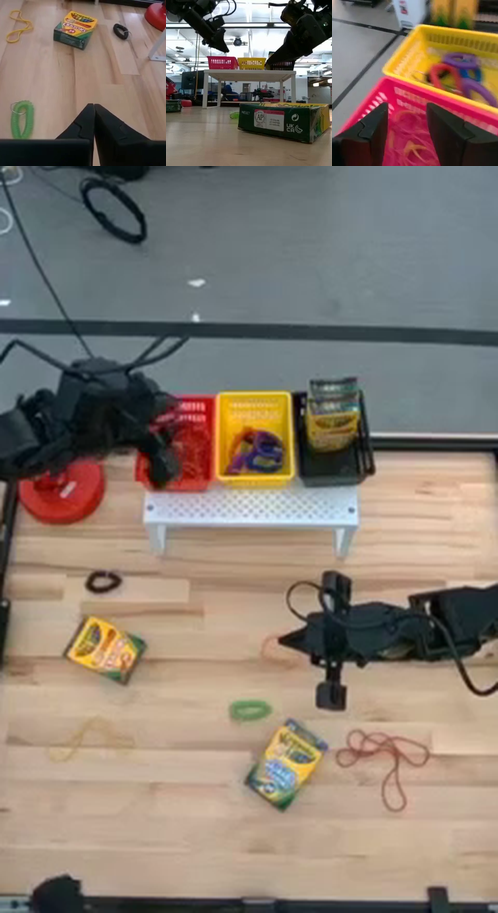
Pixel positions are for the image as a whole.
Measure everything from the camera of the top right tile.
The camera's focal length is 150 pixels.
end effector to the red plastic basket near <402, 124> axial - 7.8 cm
